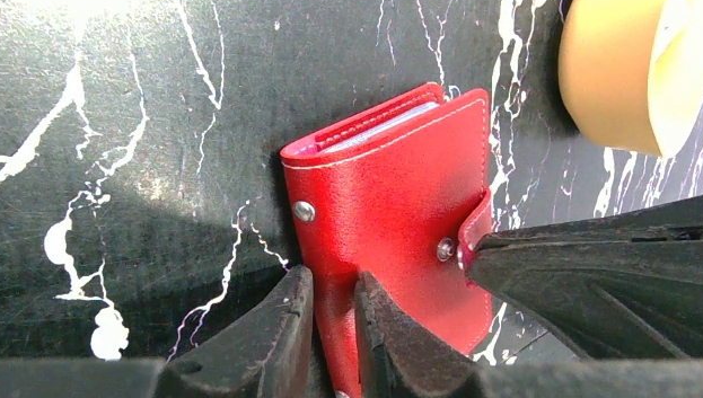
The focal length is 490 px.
Operator: Work out how far the spot at pixel x=205, y=15 is from the spot at pixel x=407, y=363. Use inches.
Robot: about 3.5 inches
Operator: Depth reading at the spot at pixel x=495, y=223? Use inches.
Robot: about 9.1 inches
Operator: Between the spot at pixel x=424, y=141 and the spot at pixel x=233, y=173, which is at greater depth?
Robot: the spot at pixel x=424, y=141
Operator: Under 2 inches from the camera, the spot at pixel x=81, y=221?
Robot: no
Operator: Is the spot at pixel x=205, y=15 more in the foreground than the spot at pixel x=407, y=363?
Robot: no
Operator: I'd like the distance from the camera to the spot at pixel x=613, y=6. Use inches.
Robot: about 8.2 inches
